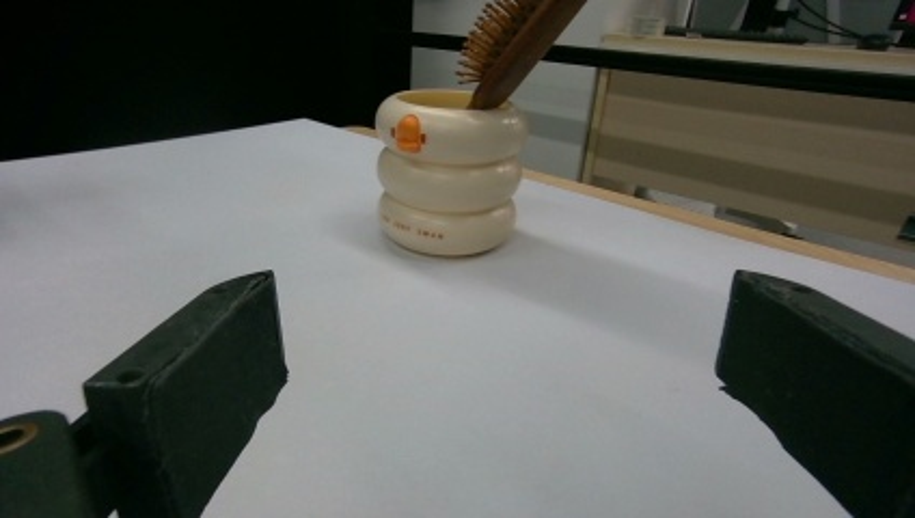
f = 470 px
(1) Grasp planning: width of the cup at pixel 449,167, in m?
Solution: Somewhere near 0.098 meters.
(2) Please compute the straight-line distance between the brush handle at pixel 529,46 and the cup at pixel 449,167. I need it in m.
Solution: Around 0.085 meters, point to point.
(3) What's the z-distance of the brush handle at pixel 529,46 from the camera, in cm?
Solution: The camera is 26.2 centimeters from the brush handle at pixel 529,46.
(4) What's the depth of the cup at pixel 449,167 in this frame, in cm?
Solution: It's about 30.0 centimeters away.
